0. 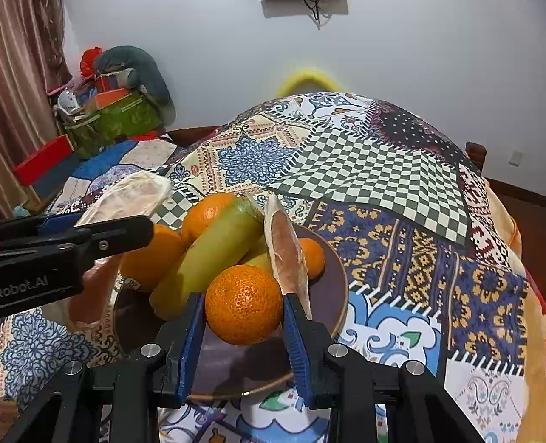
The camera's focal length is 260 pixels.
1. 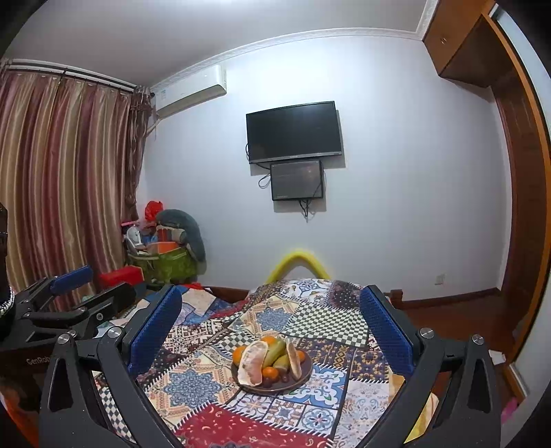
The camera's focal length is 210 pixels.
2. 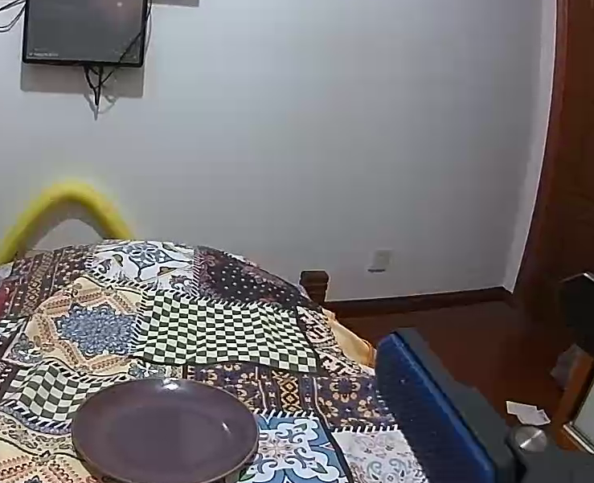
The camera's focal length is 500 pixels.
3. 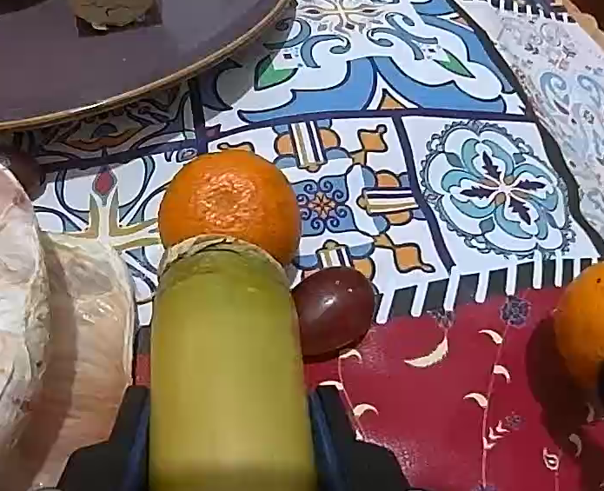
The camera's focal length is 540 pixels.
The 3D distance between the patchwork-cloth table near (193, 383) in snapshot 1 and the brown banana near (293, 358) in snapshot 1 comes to 239 millimetres.
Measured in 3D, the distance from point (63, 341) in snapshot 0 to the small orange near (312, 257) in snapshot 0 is 241 millimetres.
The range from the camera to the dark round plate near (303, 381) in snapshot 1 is 383 millimetres.
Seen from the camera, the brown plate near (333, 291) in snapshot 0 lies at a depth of 190 millimetres.
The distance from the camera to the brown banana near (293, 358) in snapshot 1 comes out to 417 millimetres.
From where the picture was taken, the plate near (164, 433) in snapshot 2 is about 490 millimetres away.
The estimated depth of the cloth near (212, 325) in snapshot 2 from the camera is 775 millimetres.
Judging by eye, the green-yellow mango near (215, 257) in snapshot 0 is 178 millimetres from the camera.
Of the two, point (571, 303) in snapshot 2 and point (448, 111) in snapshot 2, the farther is point (448, 111) in snapshot 2.
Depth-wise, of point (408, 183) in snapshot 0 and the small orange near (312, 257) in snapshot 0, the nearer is the small orange near (312, 257) in snapshot 0.
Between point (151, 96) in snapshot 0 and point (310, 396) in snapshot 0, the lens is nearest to point (310, 396) in snapshot 0.
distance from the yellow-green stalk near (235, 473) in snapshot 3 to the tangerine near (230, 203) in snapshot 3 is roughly 64 millimetres
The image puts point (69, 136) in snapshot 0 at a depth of 1316 millimetres.
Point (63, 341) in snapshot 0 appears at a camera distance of 167 millimetres.
